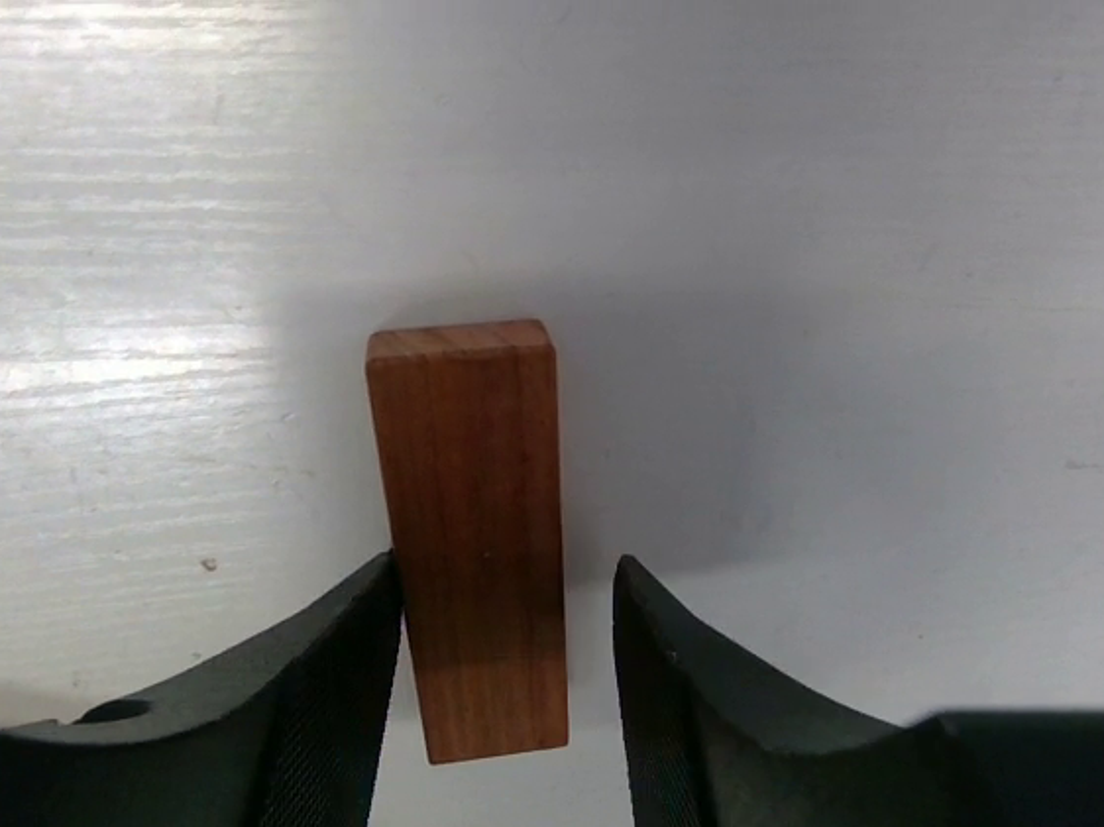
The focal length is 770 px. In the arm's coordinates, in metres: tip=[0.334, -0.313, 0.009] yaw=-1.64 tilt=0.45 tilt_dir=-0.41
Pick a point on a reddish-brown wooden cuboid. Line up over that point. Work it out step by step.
Reddish-brown wooden cuboid: at (474, 527)
Spot straight below the gripper: (502, 563)
Error right in the image: about -0.006 m
Error up in the image: about 0.016 m
Image right, in the arm's axes = (cos(yaw), sin(yaw)) = (cos(-1.64), sin(-1.64)) = (-0.069, -0.998)
Image up, in the arm's axes = (-sin(yaw), cos(yaw)) = (0.998, -0.069)
Move = error right * image right + error up * image up = -0.006 * (-0.069, -0.998) + 0.016 * (0.998, -0.069) = (0.016, 0.005) m
Target = tip + move = (0.334, -0.313) + (0.016, 0.005) = (0.350, -0.308) m
Length of the move = sqrt(0.016^2 + 0.005^2) = 0.017 m
Already lined up (within 0.02 m)? 0.017 < 0.02, so yes
